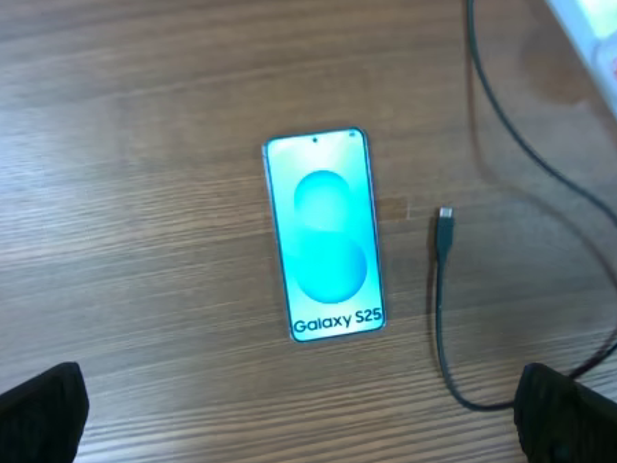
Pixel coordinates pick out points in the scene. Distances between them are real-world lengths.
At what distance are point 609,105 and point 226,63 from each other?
0.938ft

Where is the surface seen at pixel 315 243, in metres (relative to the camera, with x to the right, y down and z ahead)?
(0.005, 0.009, 0.312)

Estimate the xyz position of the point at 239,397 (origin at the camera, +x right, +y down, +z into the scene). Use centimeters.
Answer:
(-5.0, 12.2, 32.6)

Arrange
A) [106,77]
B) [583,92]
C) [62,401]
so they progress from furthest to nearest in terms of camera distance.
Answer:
1. [583,92]
2. [106,77]
3. [62,401]

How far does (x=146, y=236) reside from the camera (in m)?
0.304

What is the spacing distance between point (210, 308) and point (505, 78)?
0.269 meters

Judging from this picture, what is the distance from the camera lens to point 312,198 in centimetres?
30.7

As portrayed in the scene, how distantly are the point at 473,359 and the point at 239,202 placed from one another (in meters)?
0.216

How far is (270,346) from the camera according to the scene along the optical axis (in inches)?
12.77

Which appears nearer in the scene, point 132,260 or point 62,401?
point 62,401

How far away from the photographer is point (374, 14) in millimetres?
305

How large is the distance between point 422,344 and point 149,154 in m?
0.241

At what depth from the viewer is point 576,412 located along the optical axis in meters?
0.076

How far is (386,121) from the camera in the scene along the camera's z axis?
1.033 ft

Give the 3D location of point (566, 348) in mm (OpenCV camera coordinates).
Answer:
(207, 94, 357)

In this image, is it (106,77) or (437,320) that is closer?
(106,77)

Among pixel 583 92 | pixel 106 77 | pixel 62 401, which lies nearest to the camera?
pixel 62 401

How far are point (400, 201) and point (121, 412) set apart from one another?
25.1 cm

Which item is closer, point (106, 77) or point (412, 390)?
point (106, 77)

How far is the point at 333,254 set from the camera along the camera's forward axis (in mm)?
313

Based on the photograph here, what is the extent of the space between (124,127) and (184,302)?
0.126 m

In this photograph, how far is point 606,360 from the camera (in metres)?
0.363

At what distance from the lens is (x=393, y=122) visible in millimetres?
316
